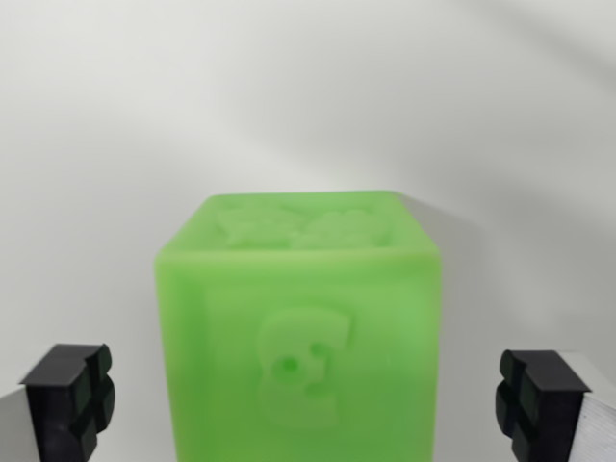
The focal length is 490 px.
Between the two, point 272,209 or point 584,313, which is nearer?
point 272,209

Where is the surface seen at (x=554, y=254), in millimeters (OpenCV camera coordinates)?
(69, 6, 142)

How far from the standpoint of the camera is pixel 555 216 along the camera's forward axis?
139mm

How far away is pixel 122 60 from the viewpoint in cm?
12.7

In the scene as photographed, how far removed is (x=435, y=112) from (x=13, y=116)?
0.368 feet

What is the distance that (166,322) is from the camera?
0.300ft

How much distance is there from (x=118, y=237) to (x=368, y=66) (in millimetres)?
84

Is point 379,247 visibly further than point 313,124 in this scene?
No

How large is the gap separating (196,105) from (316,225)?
1.96 inches

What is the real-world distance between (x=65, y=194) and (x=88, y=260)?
0.02 metres

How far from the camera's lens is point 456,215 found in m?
0.14

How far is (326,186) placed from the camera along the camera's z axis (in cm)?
13.6

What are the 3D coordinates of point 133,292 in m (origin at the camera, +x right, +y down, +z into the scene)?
(-0.054, 0.018, 0.145)

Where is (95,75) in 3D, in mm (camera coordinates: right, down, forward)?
(-57, -41, 128)

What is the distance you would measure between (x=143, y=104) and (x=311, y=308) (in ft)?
0.25

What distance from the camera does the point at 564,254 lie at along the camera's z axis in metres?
0.14

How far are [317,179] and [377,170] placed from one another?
0.02m

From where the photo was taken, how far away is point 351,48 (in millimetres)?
126

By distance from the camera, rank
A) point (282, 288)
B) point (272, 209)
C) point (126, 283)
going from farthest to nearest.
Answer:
point (126, 283) → point (272, 209) → point (282, 288)

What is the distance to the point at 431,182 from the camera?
0.14 meters

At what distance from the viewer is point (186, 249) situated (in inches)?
3.65

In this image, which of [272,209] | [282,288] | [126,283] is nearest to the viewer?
[282,288]

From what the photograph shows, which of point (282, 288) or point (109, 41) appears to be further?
point (109, 41)
